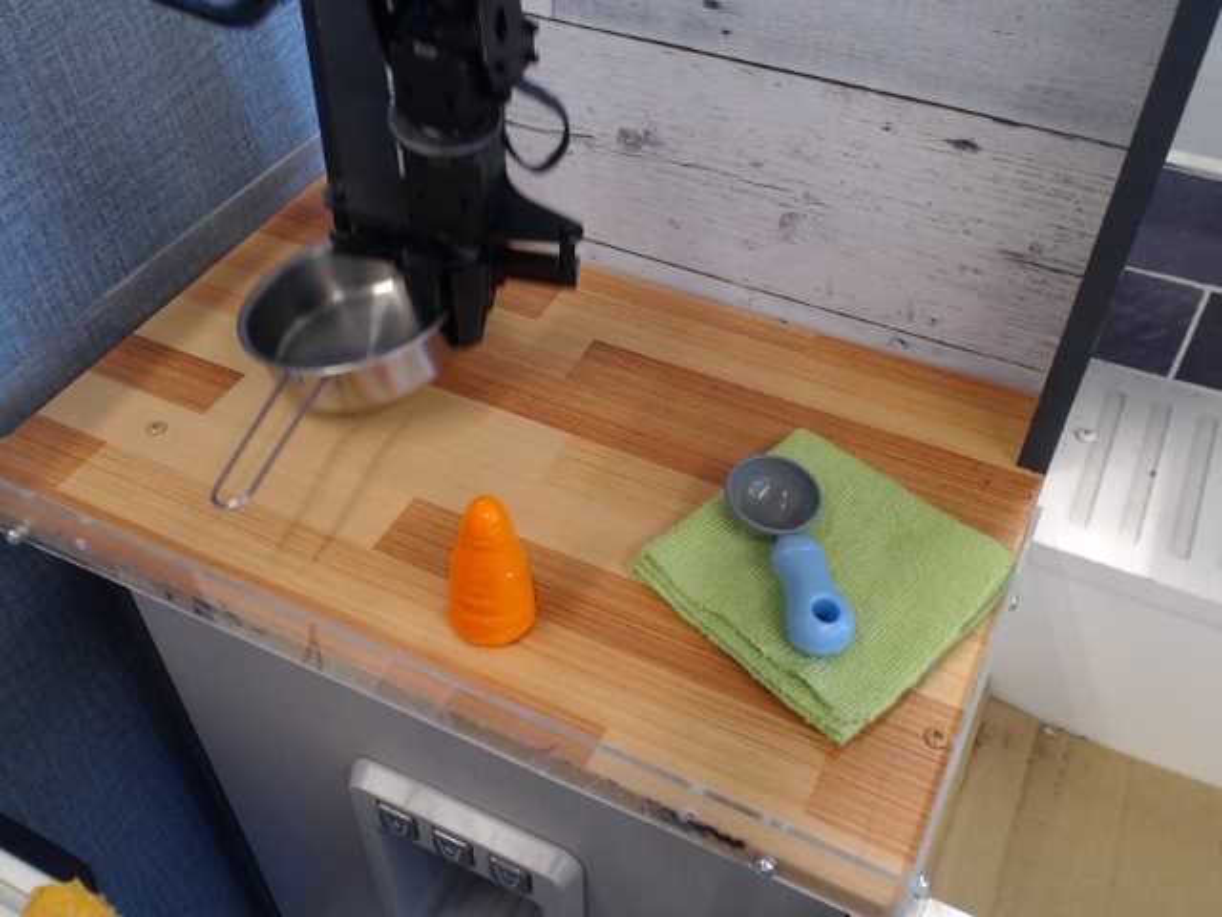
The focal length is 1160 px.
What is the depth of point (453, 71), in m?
0.39
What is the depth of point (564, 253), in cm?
46.0
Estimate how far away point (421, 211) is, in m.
0.44
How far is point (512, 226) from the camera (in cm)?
45.1
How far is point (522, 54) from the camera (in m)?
0.41
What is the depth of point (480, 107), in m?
0.41
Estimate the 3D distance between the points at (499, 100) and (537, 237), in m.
0.06
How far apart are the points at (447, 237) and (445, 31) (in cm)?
8.3
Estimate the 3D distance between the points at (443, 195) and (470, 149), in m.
0.03
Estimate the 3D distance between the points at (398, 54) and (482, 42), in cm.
3.3
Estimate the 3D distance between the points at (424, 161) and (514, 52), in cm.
5.2
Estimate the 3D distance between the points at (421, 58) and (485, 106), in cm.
3.3
